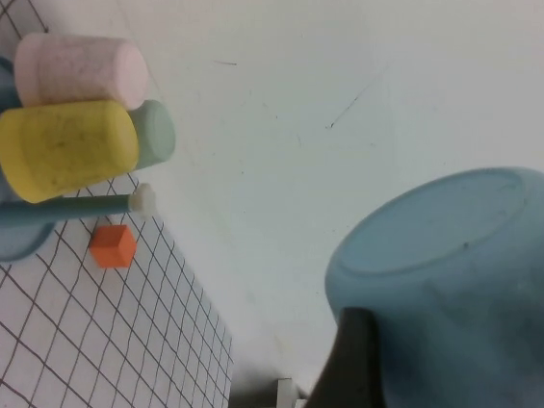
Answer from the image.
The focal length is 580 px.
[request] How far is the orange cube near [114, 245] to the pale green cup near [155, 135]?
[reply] about 203 mm
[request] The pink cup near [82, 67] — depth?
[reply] about 516 mm
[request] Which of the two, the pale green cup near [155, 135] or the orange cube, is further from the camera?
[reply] the orange cube
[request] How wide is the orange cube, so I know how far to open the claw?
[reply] about 56 mm
